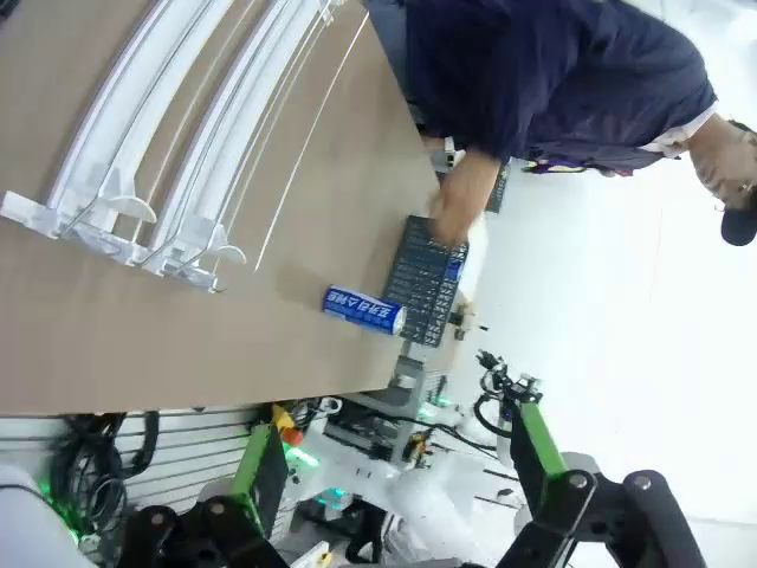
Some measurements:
### i wonder if the can at (363,310) is wider than 7 cm
(Y/N)
N.

### How long is the can at (363,310) from one end to the other? Tell me briefly.
close to 14 cm

### If you measured straight from the can at (363,310) to the dispenser at (211,141) with a ruler, what would you get? Tell me briefly.
That's roughly 40 cm.

